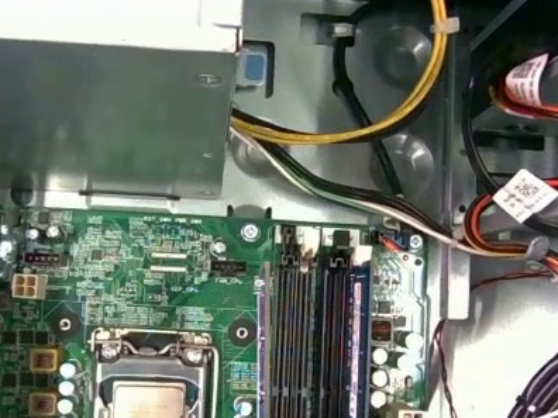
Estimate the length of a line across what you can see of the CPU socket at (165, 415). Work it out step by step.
Real size ≈ 4.6 cm
Opposite edges: (94, 415), (205, 416)
Size in pixels = √((205 - 94)² + (416 - 415)²) = 111 px
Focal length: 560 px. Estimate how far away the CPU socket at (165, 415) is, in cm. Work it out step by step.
Depth = focal length × real size / size in pixels = 560 × 4.6 / 111 = 23.2 cm
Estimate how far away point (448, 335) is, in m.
0.258
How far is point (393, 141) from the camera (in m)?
0.259
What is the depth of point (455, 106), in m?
0.256
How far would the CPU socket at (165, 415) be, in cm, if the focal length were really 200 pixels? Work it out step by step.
Depth = focal length × real size / size in pixels = 200 × 4.6 / 111 = 8.3 cm
